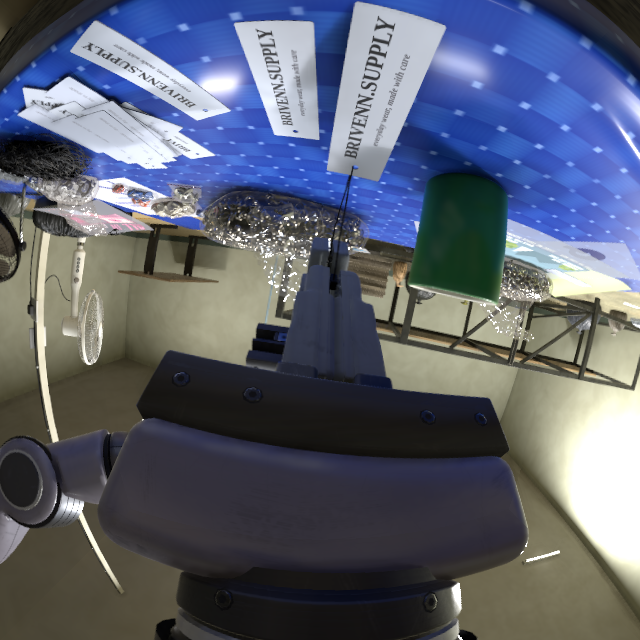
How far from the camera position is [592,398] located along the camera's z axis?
246.8 cm

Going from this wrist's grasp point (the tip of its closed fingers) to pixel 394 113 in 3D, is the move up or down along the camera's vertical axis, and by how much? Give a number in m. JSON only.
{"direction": "up", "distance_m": 0.086}

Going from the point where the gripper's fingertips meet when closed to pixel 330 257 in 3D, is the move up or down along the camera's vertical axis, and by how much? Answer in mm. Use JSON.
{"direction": "up", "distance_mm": 21}

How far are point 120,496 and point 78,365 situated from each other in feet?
19.885

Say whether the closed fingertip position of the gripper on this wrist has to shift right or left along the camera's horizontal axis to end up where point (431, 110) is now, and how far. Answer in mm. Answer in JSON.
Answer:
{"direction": "right", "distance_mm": 56}

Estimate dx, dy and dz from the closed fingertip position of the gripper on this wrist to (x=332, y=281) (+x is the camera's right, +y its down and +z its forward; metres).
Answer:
(0.001, -0.003, -0.011)

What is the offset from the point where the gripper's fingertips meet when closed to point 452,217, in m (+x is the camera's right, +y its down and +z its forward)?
(0.091, -0.059, 0.027)

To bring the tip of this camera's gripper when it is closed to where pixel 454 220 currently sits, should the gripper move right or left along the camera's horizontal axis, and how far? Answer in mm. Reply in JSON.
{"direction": "right", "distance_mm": 92}

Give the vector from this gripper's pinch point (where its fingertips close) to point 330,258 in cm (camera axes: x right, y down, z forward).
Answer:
(0.1, -2.1, 1.2)

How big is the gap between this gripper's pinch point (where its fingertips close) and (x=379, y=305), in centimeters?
468.4

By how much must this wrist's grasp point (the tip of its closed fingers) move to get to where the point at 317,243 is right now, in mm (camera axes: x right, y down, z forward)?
(-7, -33, 21)

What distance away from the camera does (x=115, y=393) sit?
380.1 centimetres

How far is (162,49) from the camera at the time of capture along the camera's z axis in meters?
0.077

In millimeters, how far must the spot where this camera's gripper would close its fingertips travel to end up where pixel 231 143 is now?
167

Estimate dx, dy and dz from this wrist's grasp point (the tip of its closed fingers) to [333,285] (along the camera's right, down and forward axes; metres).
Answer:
(0.002, -0.002, -0.010)

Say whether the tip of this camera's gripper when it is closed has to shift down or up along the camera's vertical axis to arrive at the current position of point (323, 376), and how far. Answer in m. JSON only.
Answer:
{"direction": "down", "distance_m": 0.033}

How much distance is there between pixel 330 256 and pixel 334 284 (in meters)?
0.031

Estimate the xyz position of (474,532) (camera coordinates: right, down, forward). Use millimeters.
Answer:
(31, 43, 39)

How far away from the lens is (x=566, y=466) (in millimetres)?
2546
